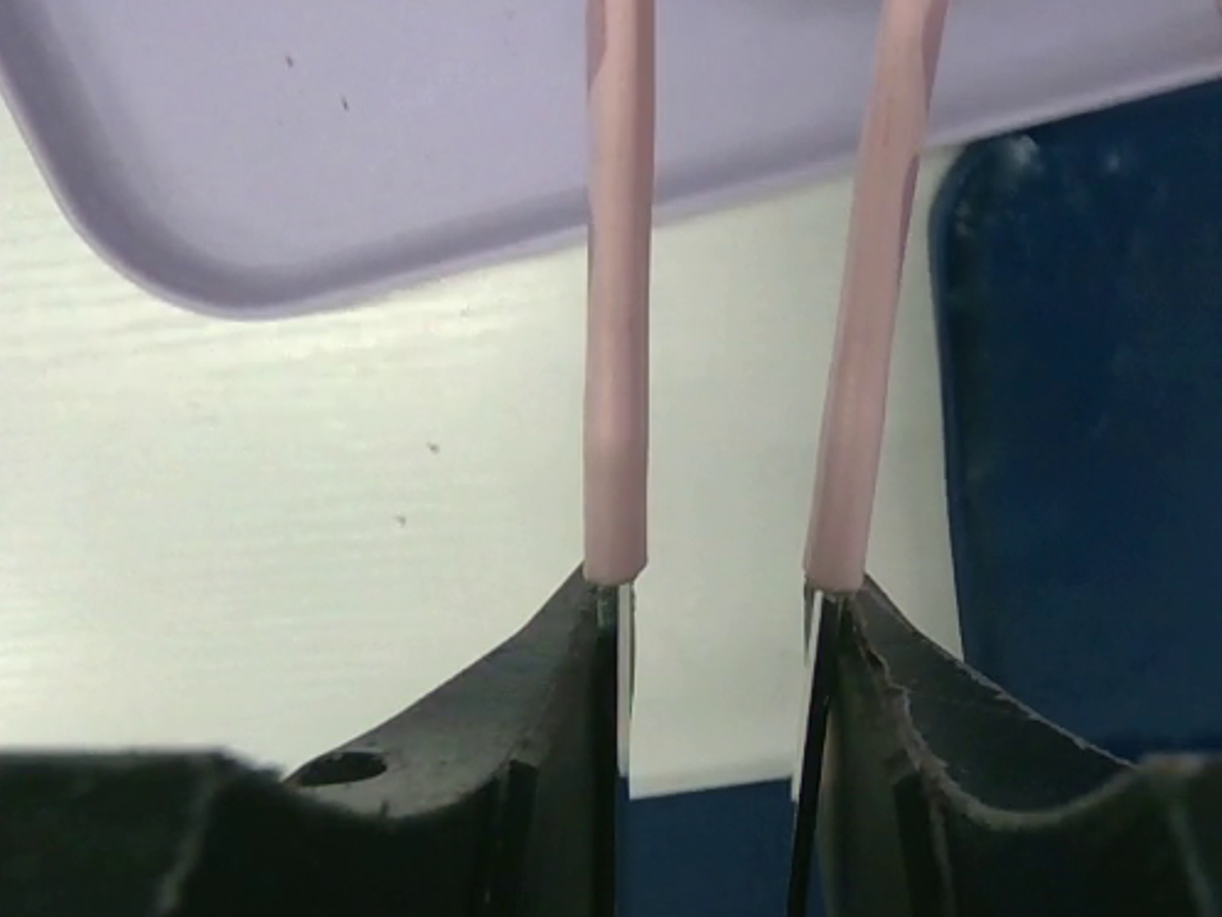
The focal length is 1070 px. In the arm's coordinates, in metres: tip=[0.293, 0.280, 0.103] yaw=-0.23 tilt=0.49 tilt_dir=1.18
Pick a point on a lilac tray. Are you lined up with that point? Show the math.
Lilac tray: at (276, 23)
Going straight down, the gripper lands at: (688, 359)
Gap right in the picture: about -0.076 m
Gap up in the picture: about 0.070 m
Picture right, in the arm's axes = (cos(yaw), sin(yaw)) = (cos(-0.23), sin(-0.23)) = (0.974, -0.228)
Picture up, in the arm's axes = (-sin(yaw), cos(yaw)) = (0.228, 0.974)
Move = gap right * picture right + gap up * picture up = -0.076 * (0.974, -0.228) + 0.070 * (0.228, 0.974) = (-0.058, 0.086) m
Target = tip + move = (0.293, 0.280) + (-0.058, 0.086) = (0.235, 0.366) m
Length of the move = sqrt((-0.058)^2 + 0.086^2) = 0.104 m
Lined up (within 0.02 m)? 0.104 >= 0.02, so no
